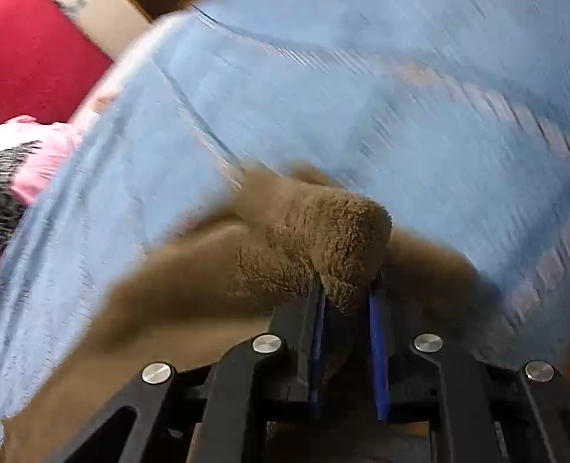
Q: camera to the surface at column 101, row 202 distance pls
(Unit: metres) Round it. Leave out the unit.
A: 0.52
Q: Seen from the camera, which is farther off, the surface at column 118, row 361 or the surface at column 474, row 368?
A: surface at column 118, row 361
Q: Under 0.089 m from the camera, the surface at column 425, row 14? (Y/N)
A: N
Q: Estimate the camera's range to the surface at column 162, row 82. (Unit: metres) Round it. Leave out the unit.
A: 0.58
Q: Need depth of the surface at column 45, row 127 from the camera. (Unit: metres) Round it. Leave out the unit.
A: 1.91
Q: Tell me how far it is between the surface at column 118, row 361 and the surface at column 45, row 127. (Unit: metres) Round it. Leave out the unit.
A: 2.36
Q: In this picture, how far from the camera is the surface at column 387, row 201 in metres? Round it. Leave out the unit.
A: 0.18
